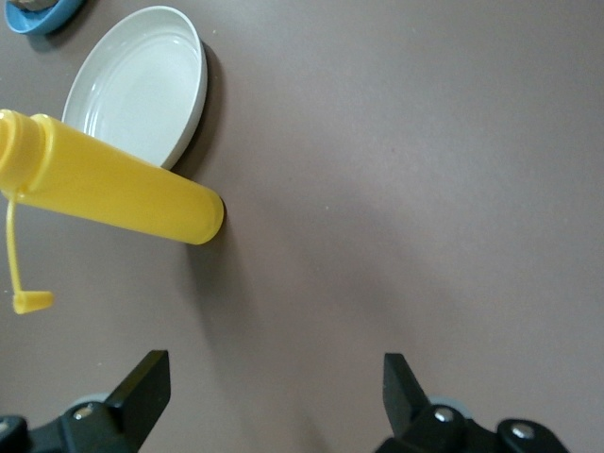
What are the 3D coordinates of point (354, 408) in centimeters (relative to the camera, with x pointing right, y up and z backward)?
(3.1, -11.0, -22.2)

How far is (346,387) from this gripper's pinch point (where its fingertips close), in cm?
8.3

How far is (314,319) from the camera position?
0.244 meters

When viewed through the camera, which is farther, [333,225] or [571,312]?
[333,225]

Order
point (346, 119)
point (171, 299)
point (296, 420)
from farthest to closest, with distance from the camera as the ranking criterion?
point (171, 299)
point (346, 119)
point (296, 420)

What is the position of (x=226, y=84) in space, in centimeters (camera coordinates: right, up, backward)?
(-7.0, 12.7, -32.3)

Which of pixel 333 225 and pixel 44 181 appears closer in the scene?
pixel 44 181

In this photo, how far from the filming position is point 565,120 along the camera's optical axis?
198 millimetres

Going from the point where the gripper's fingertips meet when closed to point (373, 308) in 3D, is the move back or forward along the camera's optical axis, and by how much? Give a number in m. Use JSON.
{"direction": "forward", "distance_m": 0.064}

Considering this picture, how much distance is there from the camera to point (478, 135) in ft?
0.714

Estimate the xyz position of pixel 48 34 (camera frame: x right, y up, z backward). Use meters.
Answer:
(-0.355, 0.269, -0.503)

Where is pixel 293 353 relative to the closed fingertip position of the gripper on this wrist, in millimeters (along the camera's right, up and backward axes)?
(4, -25, -82)

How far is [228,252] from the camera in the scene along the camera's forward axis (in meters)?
0.288

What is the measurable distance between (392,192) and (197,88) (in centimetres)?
18.3

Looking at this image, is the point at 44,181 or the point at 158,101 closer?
the point at 44,181

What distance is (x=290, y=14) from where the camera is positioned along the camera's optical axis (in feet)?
0.997

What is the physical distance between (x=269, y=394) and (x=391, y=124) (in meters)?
0.201

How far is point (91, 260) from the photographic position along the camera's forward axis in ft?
1.210

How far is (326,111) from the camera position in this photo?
27.0 cm

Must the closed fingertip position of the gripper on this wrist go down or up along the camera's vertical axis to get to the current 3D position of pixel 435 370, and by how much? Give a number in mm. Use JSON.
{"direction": "down", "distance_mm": 21}

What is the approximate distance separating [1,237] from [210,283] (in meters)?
0.357

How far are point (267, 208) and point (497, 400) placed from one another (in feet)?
0.621

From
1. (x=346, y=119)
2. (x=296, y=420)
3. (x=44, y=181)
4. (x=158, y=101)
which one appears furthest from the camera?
(x=158, y=101)

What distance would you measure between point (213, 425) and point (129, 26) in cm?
38.4

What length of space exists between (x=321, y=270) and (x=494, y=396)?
0.122 metres

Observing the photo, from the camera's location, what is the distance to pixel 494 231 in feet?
0.671

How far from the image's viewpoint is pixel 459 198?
0.217 metres
